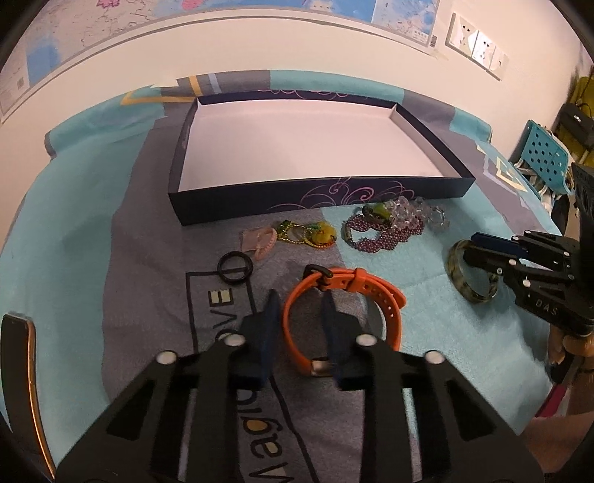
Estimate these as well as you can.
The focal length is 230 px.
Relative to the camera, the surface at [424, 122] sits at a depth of 387 millimeters.
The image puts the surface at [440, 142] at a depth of 237 millimeters.
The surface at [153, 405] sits 41 millimeters from the camera.
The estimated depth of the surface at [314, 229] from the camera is 146 millimeters.
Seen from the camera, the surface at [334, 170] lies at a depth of 204 millimeters.
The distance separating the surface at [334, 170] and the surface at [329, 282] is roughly 118 millimeters.
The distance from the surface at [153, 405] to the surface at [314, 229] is 128 millimeters.
